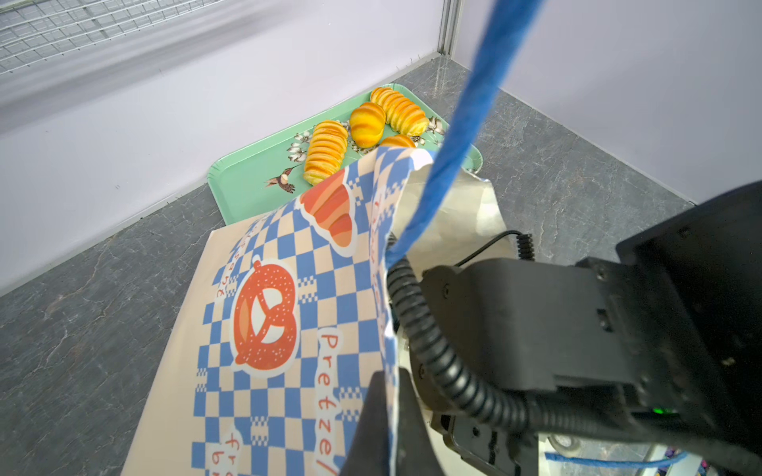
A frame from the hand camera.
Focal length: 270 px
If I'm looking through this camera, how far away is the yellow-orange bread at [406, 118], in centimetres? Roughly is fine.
52
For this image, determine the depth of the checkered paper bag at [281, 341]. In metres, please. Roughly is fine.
0.15
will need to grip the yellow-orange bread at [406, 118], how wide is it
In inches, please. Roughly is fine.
2
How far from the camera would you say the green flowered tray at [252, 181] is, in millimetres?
498
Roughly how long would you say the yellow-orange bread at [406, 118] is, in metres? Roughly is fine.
0.14
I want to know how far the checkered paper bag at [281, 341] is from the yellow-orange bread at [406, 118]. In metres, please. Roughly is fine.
0.47
